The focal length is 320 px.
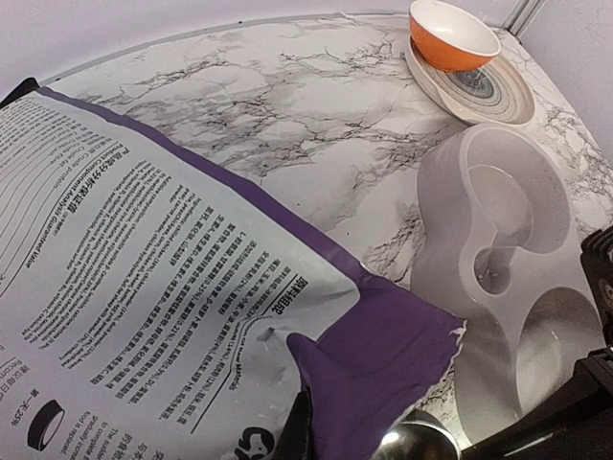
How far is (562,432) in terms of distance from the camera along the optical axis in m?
0.093

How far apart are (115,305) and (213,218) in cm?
5.3

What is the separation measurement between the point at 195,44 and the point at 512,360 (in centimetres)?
43.2

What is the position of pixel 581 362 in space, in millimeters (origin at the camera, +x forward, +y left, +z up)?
(123, -144, -68)

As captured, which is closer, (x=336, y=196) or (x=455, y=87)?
(x=336, y=196)

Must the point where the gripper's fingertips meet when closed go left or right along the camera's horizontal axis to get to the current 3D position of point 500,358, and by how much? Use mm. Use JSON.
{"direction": "right", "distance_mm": 126}

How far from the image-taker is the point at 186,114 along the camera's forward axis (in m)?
0.276

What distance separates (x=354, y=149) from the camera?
0.284 metres

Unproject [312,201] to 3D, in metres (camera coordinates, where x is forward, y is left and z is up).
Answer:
(0.258, 0.000, 0.028)

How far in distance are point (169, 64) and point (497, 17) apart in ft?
1.964

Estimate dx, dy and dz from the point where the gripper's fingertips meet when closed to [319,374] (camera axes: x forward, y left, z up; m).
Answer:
(-0.008, -0.001, 0.015)

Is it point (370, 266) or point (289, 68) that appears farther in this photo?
point (289, 68)

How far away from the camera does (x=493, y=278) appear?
0.690 feet

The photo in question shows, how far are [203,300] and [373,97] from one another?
11.03 inches

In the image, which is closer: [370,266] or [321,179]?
[370,266]

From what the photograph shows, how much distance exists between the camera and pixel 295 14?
0.370 metres

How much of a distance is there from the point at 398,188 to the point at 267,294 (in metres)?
0.188

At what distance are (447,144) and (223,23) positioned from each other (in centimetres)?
31.9

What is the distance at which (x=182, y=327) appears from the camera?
0.113 m

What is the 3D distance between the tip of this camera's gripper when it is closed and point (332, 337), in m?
0.025

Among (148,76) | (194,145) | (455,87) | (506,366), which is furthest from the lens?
(455,87)

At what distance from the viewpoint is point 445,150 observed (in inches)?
10.02

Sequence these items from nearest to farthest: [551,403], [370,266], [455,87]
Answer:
[551,403] < [370,266] < [455,87]

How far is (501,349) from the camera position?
0.603 feet

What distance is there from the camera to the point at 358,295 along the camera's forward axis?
131 mm

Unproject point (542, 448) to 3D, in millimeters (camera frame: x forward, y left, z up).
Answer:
(93, -98, -90)

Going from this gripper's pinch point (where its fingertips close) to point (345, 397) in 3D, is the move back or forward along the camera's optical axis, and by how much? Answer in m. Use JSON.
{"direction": "back", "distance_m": 0.018}
